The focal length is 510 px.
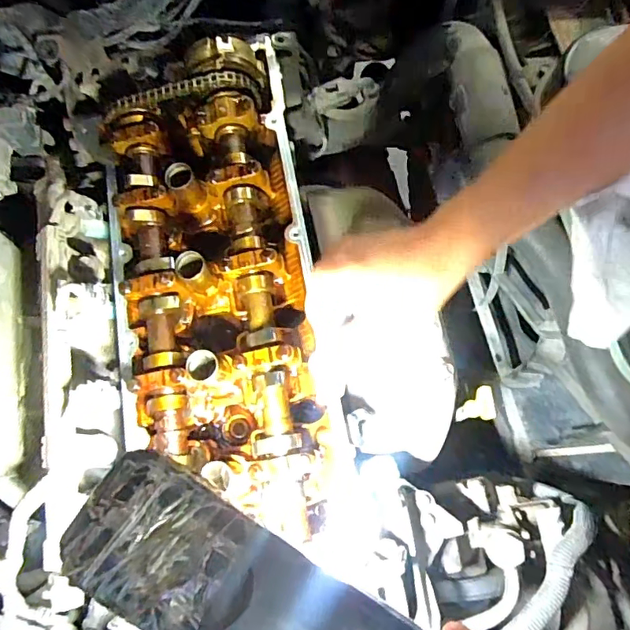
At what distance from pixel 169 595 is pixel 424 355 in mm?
359

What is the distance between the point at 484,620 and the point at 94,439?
0.370 metres

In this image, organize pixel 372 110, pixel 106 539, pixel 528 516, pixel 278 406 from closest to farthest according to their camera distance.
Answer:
1. pixel 106 539
2. pixel 278 406
3. pixel 528 516
4. pixel 372 110

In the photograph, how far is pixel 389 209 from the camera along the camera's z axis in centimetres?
57.0

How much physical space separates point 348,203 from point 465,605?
0.403 m

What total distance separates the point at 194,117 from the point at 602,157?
0.388 meters

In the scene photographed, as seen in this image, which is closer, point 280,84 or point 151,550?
point 151,550

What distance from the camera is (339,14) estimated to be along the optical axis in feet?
2.337

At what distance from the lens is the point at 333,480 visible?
0.441m

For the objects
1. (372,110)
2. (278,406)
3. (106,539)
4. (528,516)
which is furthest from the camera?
(372,110)

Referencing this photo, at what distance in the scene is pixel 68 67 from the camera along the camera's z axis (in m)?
0.523

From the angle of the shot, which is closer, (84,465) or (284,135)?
(84,465)

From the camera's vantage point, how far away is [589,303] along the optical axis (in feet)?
1.218

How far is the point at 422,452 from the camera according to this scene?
50.1 centimetres

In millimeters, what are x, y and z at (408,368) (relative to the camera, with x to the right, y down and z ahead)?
(94, 53, 512)

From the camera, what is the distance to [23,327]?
19.38 inches

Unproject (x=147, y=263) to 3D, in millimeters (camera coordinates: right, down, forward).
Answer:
(-159, -49, 485)

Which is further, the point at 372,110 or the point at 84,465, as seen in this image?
the point at 372,110

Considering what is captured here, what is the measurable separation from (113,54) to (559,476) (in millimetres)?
751

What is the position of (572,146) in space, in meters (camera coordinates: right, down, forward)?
(0.168, -0.110, 0.332)

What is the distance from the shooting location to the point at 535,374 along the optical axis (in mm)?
592

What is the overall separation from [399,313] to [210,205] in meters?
0.219

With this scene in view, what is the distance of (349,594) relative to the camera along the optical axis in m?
0.226
